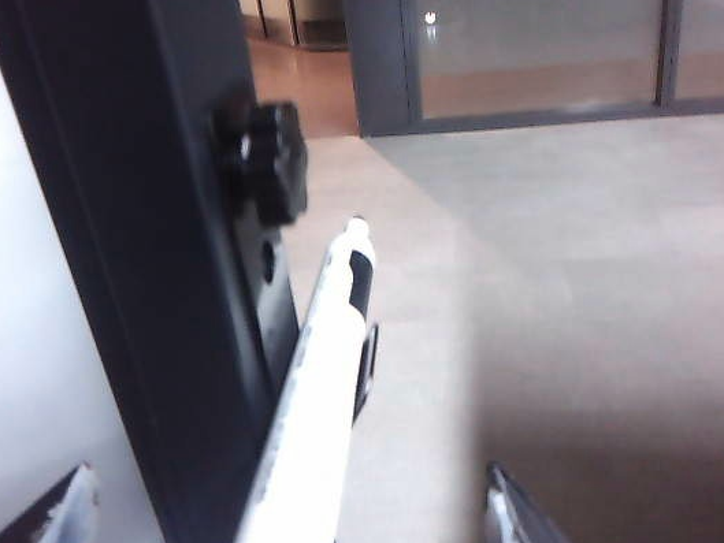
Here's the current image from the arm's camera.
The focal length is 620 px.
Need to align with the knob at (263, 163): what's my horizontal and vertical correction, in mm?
left 7 millimeters, up 36 millimeters
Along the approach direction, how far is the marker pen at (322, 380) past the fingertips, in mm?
29 millimeters
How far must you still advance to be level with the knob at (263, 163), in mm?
34 millimeters
